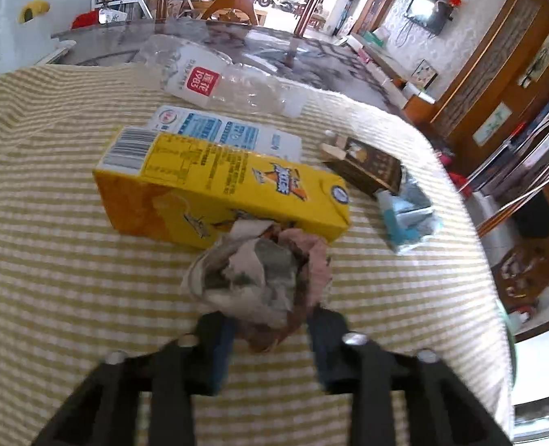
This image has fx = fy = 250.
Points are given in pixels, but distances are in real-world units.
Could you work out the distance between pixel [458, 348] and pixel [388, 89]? Somewhere around 284.5 cm.
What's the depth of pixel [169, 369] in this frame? Pixel [169, 369] sits about 6.0 cm away.
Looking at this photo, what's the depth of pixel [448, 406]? It's roughly 4.3 cm from the lens.
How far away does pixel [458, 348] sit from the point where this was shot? Pixel [458, 348] sits about 16.3 cm away.
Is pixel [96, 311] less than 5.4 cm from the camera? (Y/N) N
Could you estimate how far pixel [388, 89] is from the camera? Approximately 225.5 cm.
